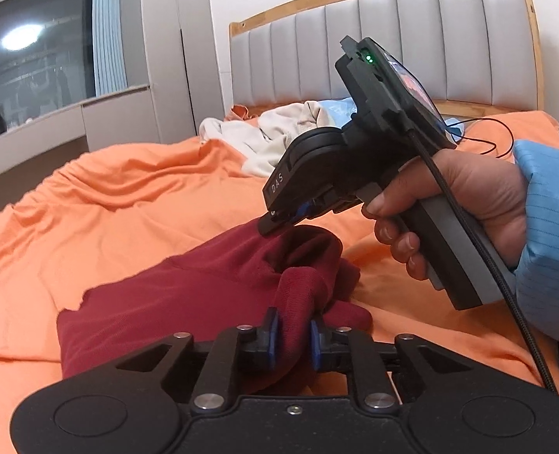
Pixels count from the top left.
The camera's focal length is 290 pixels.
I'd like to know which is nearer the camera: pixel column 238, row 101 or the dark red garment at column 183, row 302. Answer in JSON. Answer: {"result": "dark red garment at column 183, row 302"}
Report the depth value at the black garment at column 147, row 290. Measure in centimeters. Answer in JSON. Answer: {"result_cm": null}
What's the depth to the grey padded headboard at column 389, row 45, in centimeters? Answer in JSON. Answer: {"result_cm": 83.6}
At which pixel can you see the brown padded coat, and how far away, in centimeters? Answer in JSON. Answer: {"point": null, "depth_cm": null}
